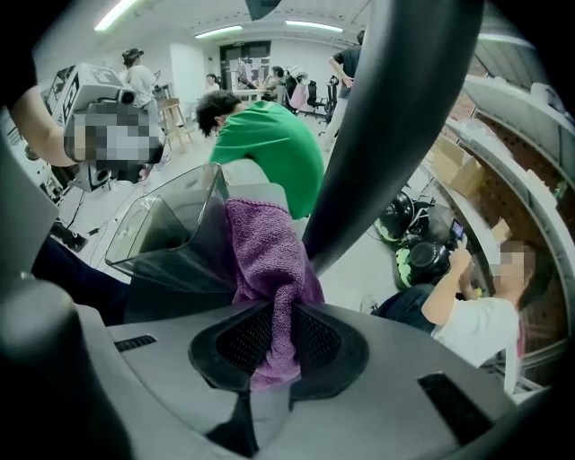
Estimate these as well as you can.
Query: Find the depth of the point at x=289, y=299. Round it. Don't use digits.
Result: Ten centimetres
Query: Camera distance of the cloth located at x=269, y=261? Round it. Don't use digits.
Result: Ten centimetres
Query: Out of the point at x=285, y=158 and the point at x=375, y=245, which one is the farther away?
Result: The point at x=375, y=245
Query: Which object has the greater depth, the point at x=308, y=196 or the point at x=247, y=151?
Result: The point at x=308, y=196
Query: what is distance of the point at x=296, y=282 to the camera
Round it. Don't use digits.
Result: Ten centimetres
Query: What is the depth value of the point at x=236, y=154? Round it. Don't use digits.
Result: Fifty centimetres
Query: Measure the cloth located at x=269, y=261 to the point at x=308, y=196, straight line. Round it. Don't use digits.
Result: Fifty-nine centimetres
